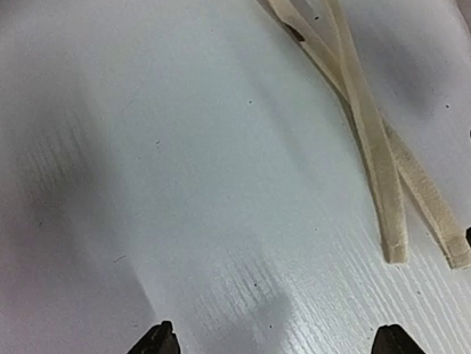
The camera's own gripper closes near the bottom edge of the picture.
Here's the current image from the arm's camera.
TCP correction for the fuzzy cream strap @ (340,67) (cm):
2.9 right; 4.4 up
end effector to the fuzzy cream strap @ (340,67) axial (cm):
12.1
